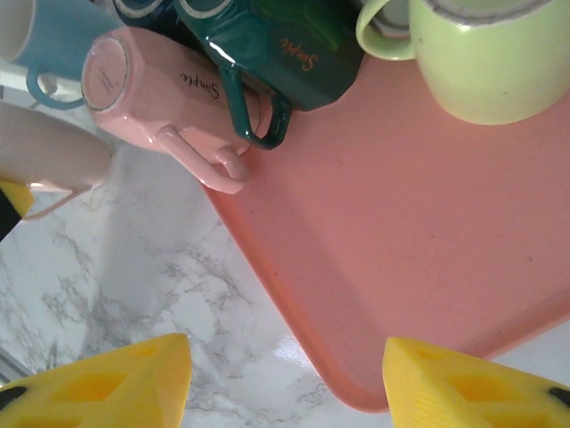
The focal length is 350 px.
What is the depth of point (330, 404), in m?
0.26
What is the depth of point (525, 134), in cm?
19.9
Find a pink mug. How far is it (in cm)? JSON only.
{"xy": [153, 93], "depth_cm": 21.1}
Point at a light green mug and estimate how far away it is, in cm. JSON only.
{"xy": [492, 57], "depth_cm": 13.3}
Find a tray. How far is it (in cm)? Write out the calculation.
Location: (398, 218)
Edges: (352, 87), (511, 346)
Apparent size = √((511 − 352)² + (346 − 87)²) = 304 px
Physical size ≈ 19.2 cm
Depth = focal length × physical size ÷ apparent size = 350 × 19.2 ÷ 304 = 22.1 cm
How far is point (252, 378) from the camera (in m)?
0.30
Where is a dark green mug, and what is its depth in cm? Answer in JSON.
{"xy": [296, 45], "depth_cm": 19.1}
